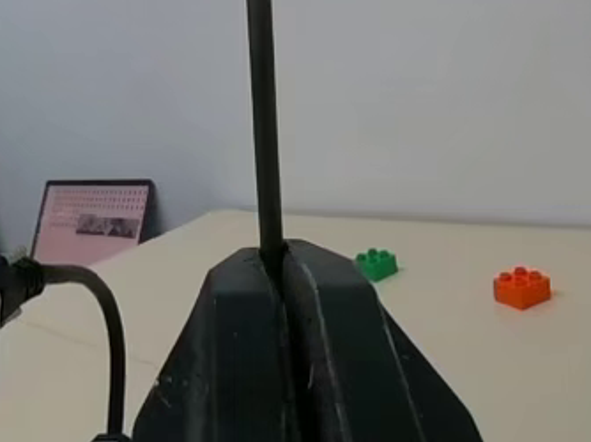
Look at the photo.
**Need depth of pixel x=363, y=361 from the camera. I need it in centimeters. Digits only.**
7.0

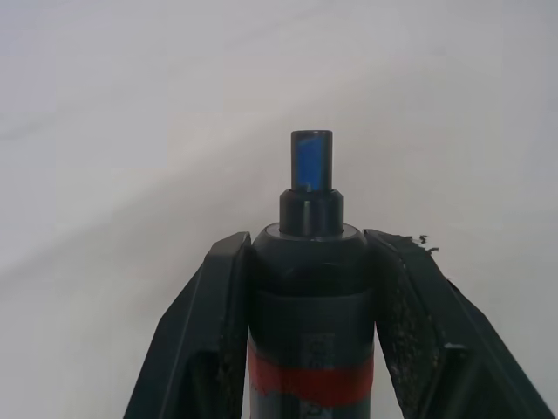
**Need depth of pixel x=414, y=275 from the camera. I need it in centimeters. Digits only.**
7.0

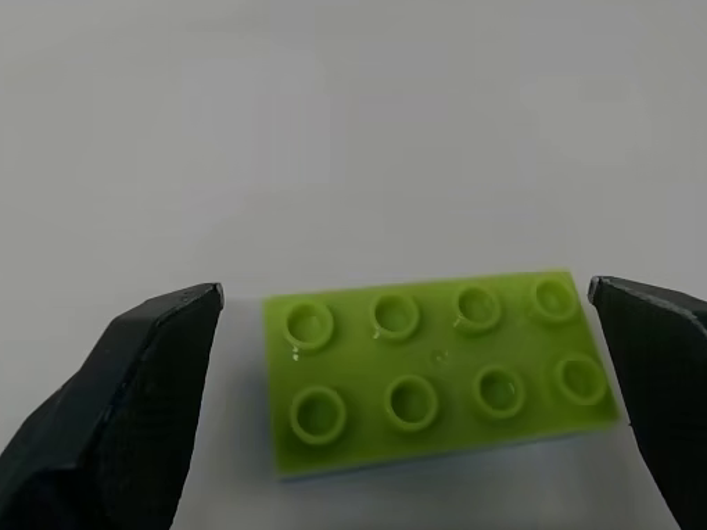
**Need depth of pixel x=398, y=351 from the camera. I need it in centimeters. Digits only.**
9.9

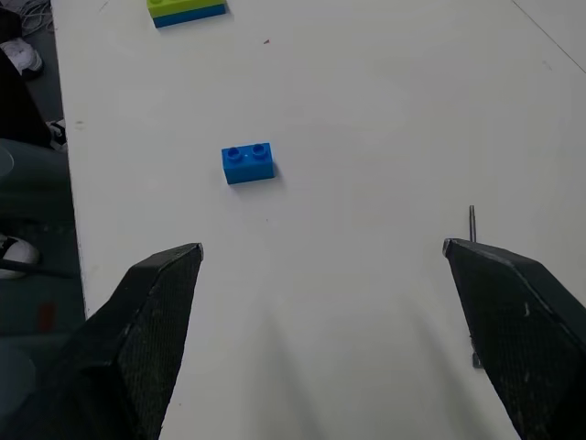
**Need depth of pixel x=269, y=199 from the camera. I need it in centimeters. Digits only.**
23.4

